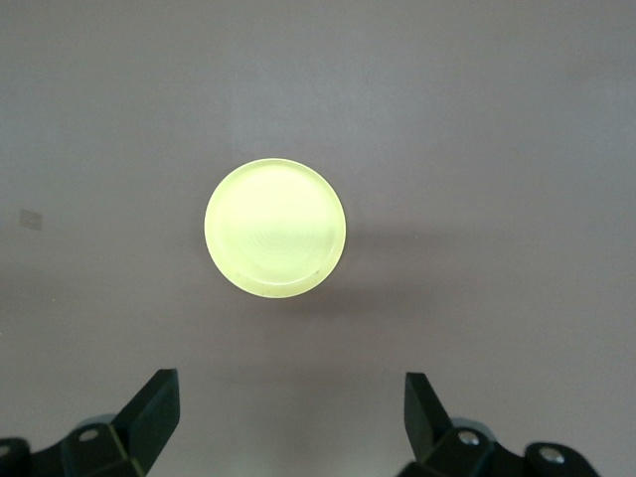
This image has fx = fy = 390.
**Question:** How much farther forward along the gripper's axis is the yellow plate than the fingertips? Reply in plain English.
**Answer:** About 36.0cm along the axis.

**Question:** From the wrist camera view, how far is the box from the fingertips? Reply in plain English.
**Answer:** I can't see the box here.

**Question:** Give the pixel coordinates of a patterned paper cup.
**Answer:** I can't spot any patterned paper cup.

